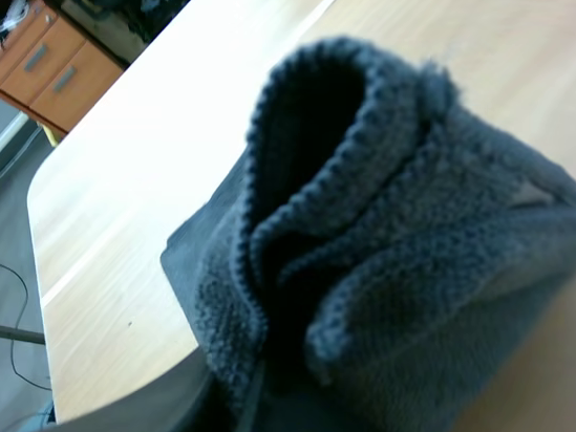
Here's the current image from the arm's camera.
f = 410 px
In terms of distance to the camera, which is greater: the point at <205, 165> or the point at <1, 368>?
the point at <1, 368>
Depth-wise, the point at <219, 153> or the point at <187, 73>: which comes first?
the point at <219, 153>
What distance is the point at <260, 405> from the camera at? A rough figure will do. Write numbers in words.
seven centimetres
